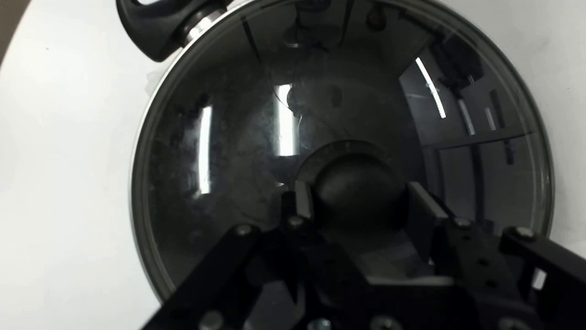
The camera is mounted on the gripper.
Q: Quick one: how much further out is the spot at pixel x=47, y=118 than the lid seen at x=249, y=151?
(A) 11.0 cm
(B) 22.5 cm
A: (A)
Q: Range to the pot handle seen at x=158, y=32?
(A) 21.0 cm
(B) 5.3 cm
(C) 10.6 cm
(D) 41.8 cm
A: (A)
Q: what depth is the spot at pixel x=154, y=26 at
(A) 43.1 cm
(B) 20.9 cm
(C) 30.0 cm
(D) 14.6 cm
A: (B)
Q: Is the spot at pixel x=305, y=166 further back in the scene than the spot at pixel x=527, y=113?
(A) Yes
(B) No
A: (B)
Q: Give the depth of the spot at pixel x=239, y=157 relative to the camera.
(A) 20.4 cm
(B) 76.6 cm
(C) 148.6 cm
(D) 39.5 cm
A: (A)
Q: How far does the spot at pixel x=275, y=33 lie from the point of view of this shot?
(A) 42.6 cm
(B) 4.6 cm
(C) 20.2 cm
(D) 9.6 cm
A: (C)
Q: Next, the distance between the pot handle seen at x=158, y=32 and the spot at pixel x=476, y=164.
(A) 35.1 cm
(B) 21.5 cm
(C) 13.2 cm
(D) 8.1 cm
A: (B)
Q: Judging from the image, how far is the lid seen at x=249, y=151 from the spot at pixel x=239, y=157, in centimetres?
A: 0.7 cm
